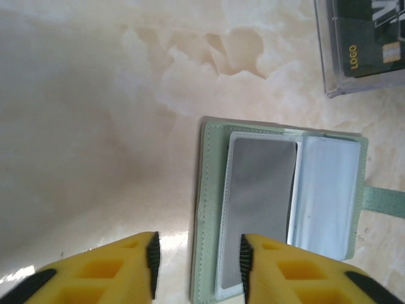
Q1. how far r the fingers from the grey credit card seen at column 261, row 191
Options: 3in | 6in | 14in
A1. 3in

